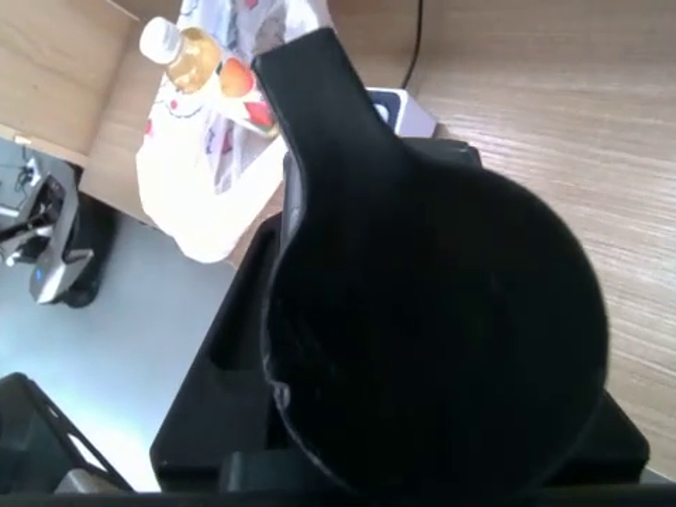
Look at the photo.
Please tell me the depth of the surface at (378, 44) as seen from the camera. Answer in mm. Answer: Maybe 515 mm.
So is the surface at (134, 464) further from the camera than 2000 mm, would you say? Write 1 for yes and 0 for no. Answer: 0
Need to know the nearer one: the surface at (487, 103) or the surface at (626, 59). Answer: The surface at (626, 59), it seems.
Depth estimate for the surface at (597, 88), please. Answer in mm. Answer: It's 376 mm away.
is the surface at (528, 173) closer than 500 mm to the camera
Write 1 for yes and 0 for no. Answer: 1
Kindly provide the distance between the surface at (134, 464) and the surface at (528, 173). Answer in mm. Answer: Roughly 1644 mm in a straight line.
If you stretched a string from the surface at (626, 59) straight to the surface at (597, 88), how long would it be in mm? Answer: My estimate is 28 mm.
